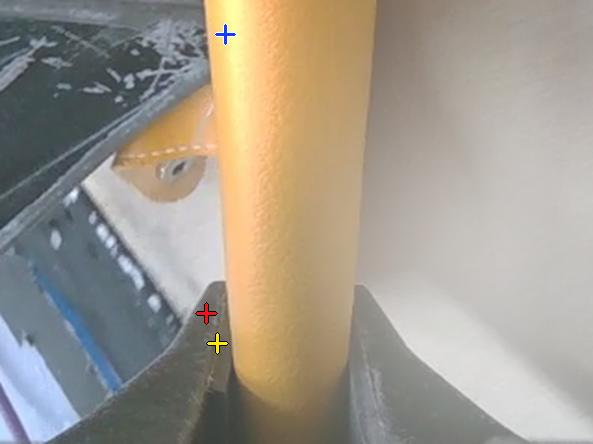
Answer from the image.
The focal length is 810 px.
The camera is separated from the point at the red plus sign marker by 12.4 centimeters.
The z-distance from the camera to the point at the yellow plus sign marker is 11.1 centimeters.
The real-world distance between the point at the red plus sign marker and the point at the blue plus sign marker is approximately 5.3 centimeters.
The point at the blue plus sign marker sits 8.4 centimeters from the camera.
